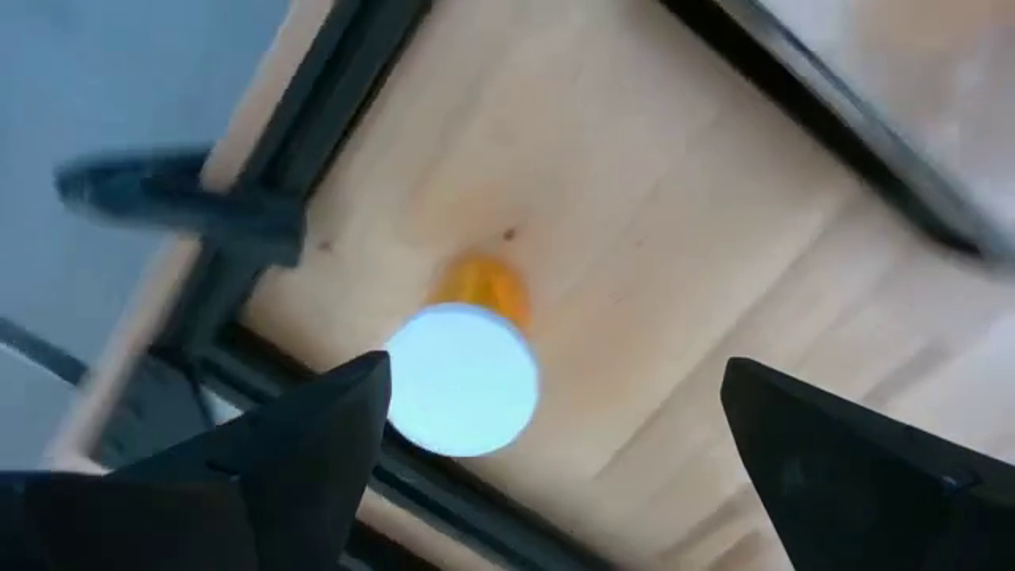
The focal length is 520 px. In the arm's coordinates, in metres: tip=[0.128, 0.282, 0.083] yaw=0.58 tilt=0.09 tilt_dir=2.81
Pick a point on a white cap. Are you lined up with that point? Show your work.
White cap: pixel (463, 362)
Going straight down, the gripper lands at: (552, 272)
Gap right in the image: about -0.024 m
Gap up in the image: about -0.008 m
Image right, in the arm's axes = (cos(yaw), sin(yaw)) = (cos(0.58), sin(0.58)) = (0.836, 0.548)
Image up, in the arm's axes = (-sin(yaw), cos(yaw)) = (-0.548, 0.836)
Move = gap right * image right + gap up * image up = -0.024 * (0.836, 0.548) + (-0.008) * (-0.548, 0.836) = (-0.016, -0.020) m
Target = tip + move = (0.128, 0.282) + (-0.016, -0.020) = (0.112, 0.262) m
Distance to move = sqrt((-0.016)^2 + (-0.020)^2) = 0.026 m
Lined up (within 0.02 m)? 0.026 >= 0.02, so no
